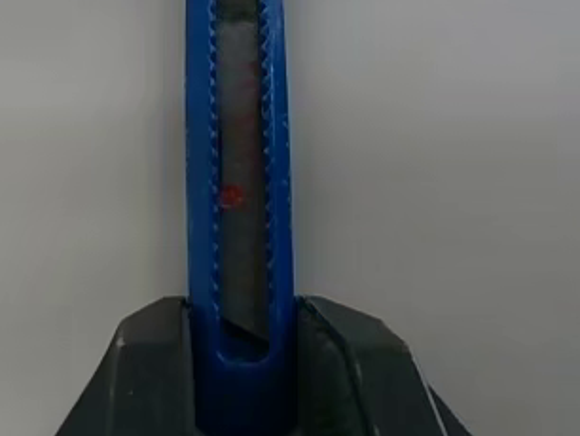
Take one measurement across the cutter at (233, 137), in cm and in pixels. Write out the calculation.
Real size: about 1.4 cm
Opposite edges: (187, 139), (289, 136)
Size in pixels = sqrt((289 - 187)^2 + (139 - 136)^2) = 102 px
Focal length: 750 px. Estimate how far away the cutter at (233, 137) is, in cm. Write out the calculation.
Distance = focal length * real size / size in pixels = 750 * 1.4 / 102 = 10.3 cm
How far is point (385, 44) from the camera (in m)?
0.110
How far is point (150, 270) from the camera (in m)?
0.104
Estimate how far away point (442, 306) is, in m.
0.099
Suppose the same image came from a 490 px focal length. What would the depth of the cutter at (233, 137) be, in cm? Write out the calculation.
Distance = focal length * real size / size in pixels = 490 * 1.4 / 102 = 6.7 cm
